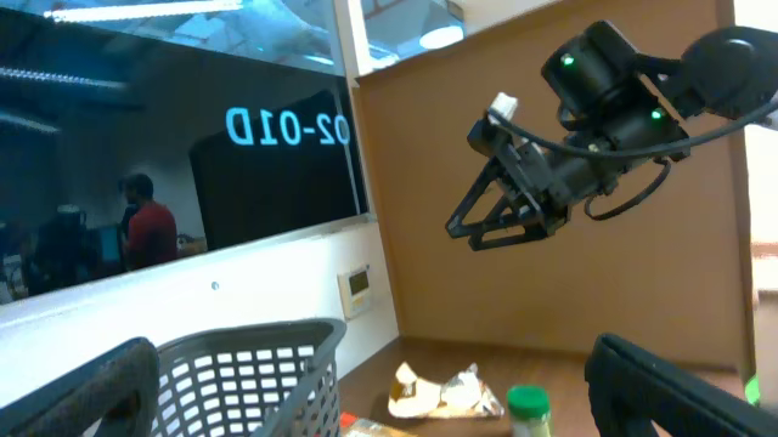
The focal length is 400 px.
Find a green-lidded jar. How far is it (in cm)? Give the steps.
Location: (526, 407)
Edge pixels: (508, 410), (551, 410)
Size in the image = 551 - 508 = 43 px
Actual size ≈ 6.6 cm
Depth = focal length * actual size / size in the image = 400 * 6.6 / 43 = 61.4 cm
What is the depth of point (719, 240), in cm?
77.1
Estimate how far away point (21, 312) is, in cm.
53.0
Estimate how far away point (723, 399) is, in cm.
6.2
